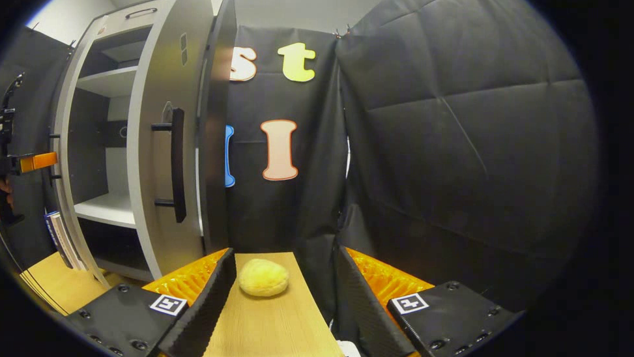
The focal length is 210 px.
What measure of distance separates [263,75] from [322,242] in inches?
25.04

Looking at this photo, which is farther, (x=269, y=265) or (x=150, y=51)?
(x=269, y=265)

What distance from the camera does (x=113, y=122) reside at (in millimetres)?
311

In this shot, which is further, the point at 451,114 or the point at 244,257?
the point at 244,257

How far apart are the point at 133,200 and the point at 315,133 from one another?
579 mm

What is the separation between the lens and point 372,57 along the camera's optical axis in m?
0.448

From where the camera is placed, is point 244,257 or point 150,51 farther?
point 244,257

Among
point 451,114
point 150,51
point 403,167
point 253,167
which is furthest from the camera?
point 253,167

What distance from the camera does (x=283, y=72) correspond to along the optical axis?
58.0 centimetres

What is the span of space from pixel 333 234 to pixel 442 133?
475mm

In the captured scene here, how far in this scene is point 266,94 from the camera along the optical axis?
57.2cm

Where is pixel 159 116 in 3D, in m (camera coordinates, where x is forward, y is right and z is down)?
(0.117, -0.117, -0.051)

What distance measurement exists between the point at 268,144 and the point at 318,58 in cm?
38.7

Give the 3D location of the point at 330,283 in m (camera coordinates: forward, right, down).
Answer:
(0.636, 0.059, 0.410)

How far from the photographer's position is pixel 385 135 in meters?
0.455

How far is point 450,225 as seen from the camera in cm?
31.9

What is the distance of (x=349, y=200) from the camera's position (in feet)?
2.032

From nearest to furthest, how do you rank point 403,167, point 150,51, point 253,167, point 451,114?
point 150,51, point 451,114, point 403,167, point 253,167

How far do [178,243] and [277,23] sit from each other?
0.831m

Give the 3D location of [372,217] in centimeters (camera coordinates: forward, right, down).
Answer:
(53.7, 15.0, 12.0)

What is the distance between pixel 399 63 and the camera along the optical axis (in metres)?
0.377

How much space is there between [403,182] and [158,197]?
16.94 inches

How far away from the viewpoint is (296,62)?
0.588m
